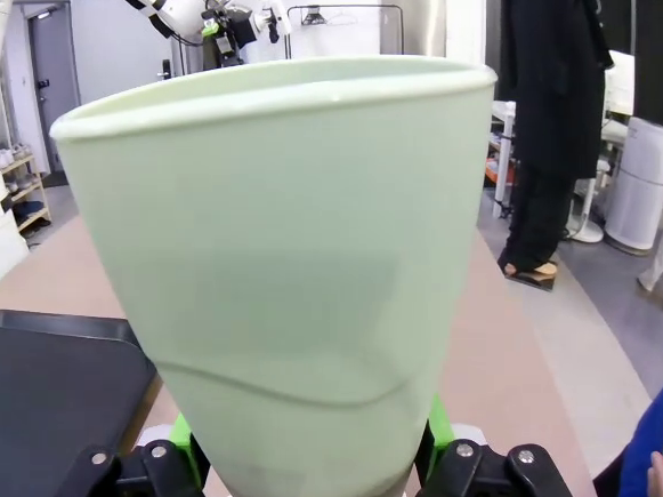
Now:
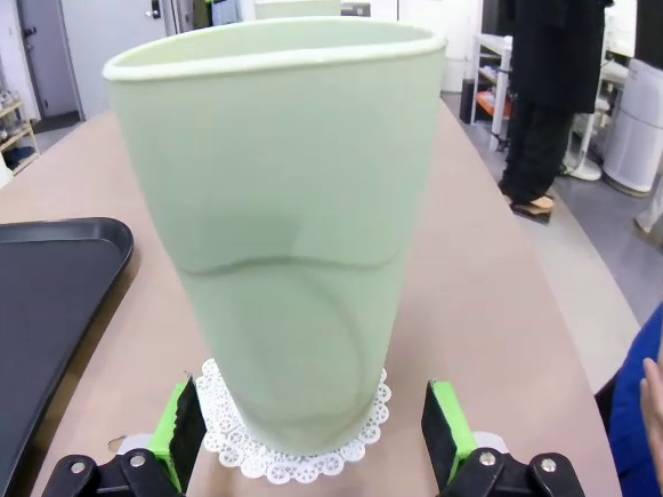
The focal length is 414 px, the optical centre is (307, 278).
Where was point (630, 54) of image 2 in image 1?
[629, 112]
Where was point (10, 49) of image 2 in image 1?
[23, 100]
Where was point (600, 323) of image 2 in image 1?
[605, 388]
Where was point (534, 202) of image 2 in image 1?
[538, 269]
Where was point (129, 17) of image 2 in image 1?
[140, 78]
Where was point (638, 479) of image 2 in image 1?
out of view
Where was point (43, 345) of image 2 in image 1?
[72, 451]
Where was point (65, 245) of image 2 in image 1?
[87, 343]
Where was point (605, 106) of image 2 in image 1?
[606, 167]
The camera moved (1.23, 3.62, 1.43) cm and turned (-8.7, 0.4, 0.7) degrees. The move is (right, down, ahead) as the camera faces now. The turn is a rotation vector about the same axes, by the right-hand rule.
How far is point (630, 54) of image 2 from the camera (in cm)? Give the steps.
Match in image 1: (629, 112)
Lens distortion: too large to triangulate
Depth by eye ~ 176.8 cm
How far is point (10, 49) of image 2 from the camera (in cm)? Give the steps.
Match in image 1: (23, 100)
Lens distortion: too large to triangulate
Depth by eye ~ 324.8 cm
